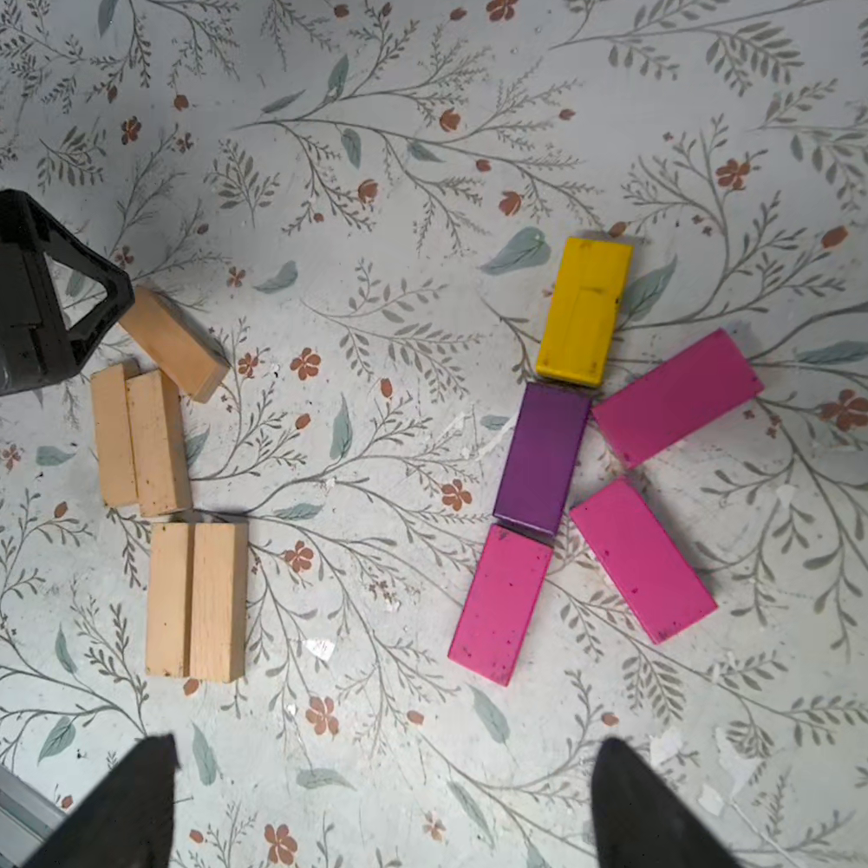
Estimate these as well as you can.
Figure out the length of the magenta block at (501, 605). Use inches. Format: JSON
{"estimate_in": 2.4}
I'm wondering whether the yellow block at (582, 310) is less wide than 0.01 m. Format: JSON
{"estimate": false}
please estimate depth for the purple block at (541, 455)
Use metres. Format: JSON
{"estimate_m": 0.260}
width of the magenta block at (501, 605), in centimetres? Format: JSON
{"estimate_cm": 2.9}
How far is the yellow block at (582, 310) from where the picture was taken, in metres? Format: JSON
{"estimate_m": 0.261}
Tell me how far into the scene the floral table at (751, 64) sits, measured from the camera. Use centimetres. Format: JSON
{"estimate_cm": 26.2}
